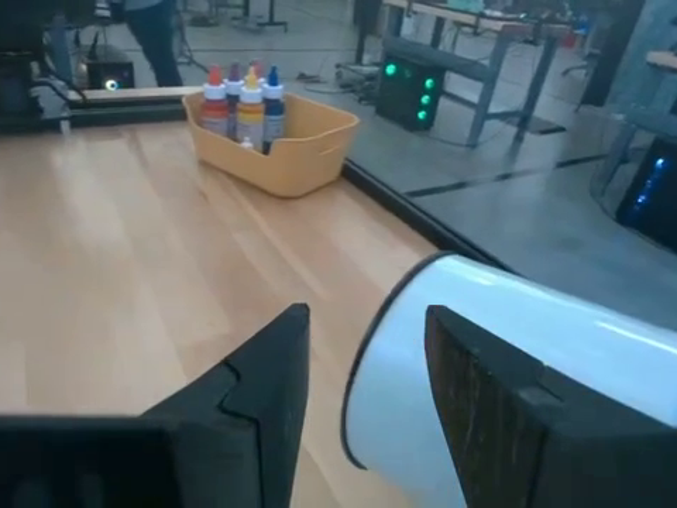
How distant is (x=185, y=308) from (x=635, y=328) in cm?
30.8

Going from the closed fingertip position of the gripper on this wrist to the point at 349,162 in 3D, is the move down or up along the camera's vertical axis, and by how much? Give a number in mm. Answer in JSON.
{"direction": "up", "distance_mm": 139}

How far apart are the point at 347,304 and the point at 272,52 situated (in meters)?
4.645

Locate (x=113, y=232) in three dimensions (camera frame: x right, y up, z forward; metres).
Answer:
(-0.222, 0.022, 0.442)

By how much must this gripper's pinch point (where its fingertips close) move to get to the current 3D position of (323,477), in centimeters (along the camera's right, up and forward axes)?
(-1.5, -11.0, 15.1)

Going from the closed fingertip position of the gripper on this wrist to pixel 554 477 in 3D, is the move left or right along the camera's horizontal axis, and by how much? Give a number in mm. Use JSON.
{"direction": "right", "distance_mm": 20}

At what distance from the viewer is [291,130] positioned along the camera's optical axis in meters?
0.651

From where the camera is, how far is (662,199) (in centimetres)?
244.7

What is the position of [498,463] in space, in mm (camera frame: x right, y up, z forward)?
(24, -32, 71)

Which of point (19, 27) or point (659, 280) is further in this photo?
point (659, 280)

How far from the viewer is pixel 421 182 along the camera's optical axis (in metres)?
2.789

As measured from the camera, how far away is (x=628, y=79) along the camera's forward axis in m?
3.752

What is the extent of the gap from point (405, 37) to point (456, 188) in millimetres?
1603

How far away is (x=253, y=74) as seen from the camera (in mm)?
573

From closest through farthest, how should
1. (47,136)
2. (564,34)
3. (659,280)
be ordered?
(47,136), (659,280), (564,34)

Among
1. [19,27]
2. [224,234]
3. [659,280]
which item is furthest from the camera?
[659,280]

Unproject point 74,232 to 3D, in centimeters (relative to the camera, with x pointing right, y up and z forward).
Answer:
(-25.7, 2.1, 43.3)

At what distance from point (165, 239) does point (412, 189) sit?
2359 millimetres

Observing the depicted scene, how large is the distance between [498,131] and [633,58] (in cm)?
117.9

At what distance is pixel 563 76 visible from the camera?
4.069 m

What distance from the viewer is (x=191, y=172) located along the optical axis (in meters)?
0.576

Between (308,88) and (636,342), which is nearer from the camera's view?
(636,342)

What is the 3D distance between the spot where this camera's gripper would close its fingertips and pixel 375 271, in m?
0.339

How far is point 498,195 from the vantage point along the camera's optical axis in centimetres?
277.6

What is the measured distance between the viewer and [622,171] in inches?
115.44

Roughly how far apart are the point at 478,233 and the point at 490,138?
5.368 feet

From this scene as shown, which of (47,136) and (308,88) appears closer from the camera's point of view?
(47,136)
